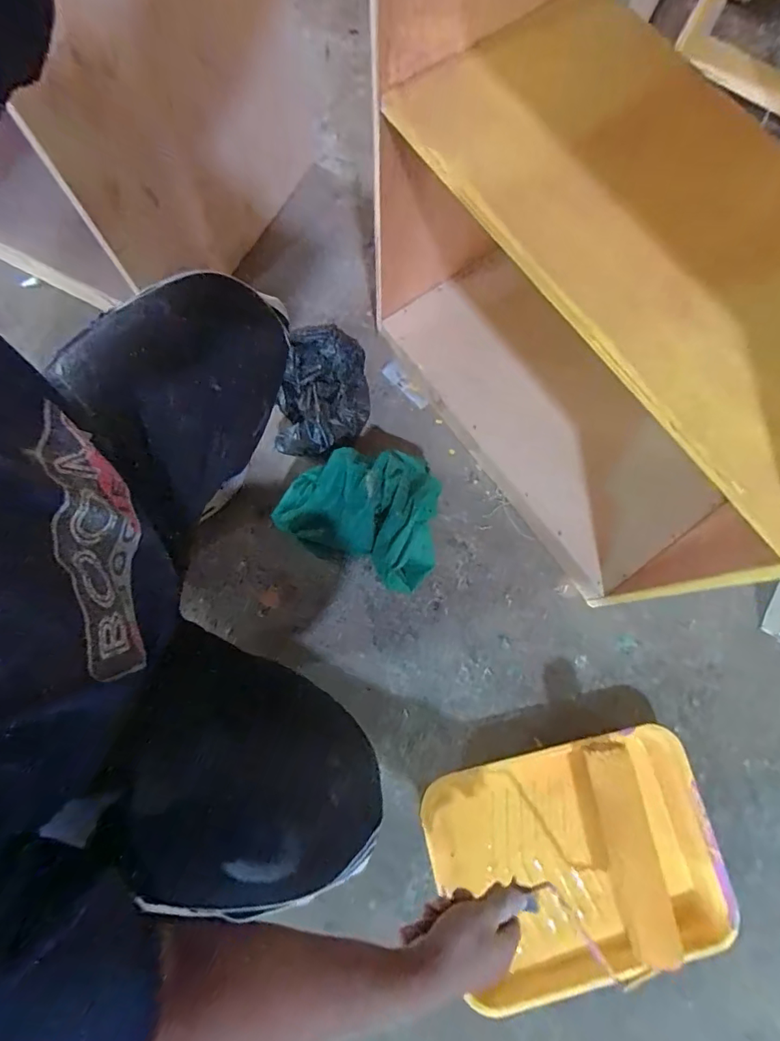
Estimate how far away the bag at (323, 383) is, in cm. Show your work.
Edge pixels: (323, 324), (323, 458)
True size ~ 23.5 cm
Size in pixels = 458 - 324 = 134 px
Focal length ~ 470 px
Distance = focal length * true size / size in pixels = 470 * 23.5 / 134 = 82.4 cm
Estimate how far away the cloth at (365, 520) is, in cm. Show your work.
Edge pixels: (271, 514), (436, 514)
True size ~ 26.8 cm
Size in pixels = 436 - 271 = 165 px
Distance = focal length * true size / size in pixels = 470 * 26.8 / 165 = 76.3 cm
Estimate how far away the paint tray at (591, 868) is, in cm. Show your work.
Edge pixels: (437, 891), (710, 820)
True size ~ 39.7 cm
Size in pixels = sqrt((710 - 437)**2 + (891 - 820)**2) = 282 px
Distance = focal length * true size / size in pixels = 470 * 39.7 / 282 = 66.2 cm
